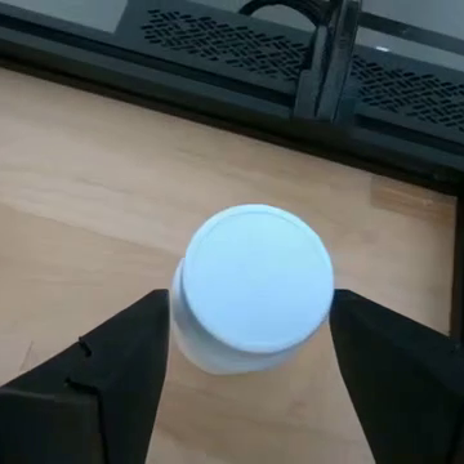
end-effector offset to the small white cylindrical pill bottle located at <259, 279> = 1 millimetre right, 13 millimetres up, 11 millimetres back
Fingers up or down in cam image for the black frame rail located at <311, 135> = up
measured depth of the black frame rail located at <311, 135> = 179 millimetres
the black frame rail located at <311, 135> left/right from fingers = 34 millimetres right
